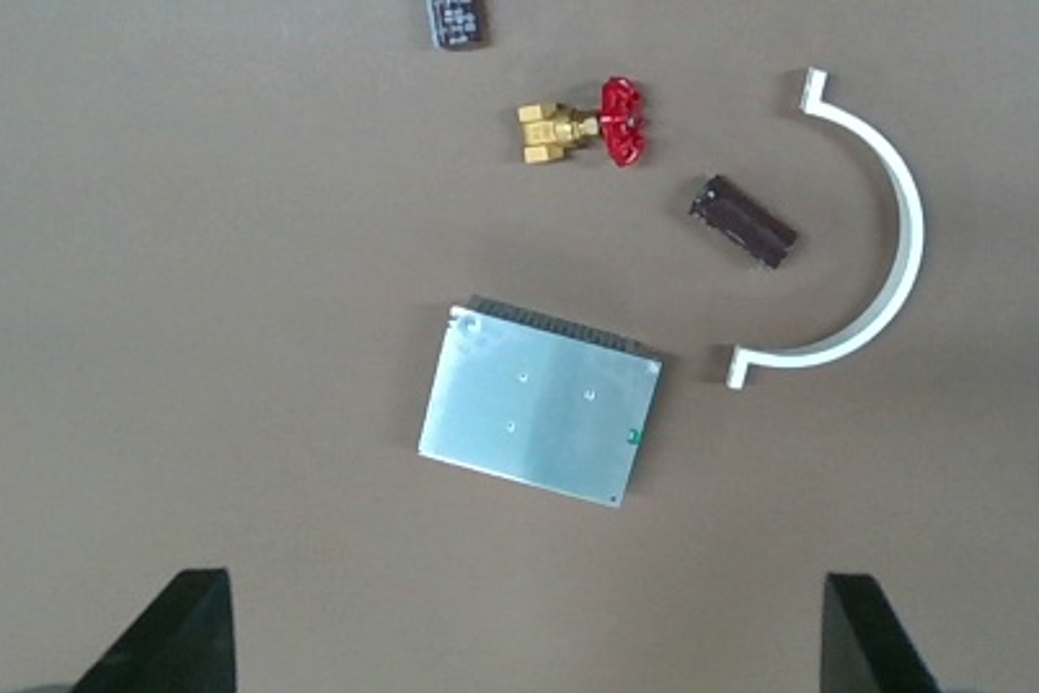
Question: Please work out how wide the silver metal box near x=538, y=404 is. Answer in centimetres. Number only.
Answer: 12.8

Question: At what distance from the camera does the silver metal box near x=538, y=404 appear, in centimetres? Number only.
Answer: 60.8

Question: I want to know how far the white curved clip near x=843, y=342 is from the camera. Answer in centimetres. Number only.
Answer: 60.7

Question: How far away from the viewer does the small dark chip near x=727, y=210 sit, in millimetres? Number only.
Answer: 592

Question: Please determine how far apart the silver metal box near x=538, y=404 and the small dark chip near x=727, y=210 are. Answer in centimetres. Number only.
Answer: 16.3

